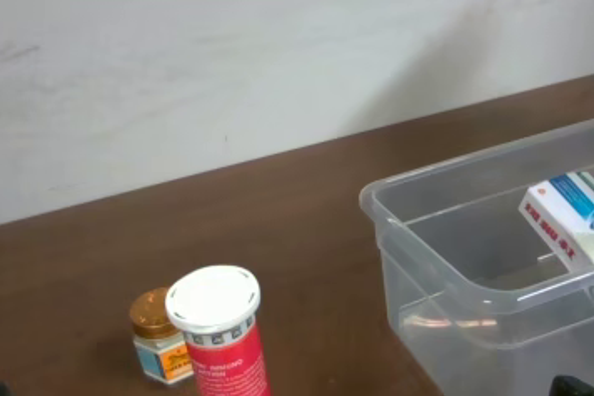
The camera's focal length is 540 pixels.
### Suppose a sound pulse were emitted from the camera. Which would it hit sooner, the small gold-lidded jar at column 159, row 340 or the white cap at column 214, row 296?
the white cap

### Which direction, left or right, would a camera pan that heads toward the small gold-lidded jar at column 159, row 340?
left

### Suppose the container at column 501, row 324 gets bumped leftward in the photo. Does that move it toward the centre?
yes

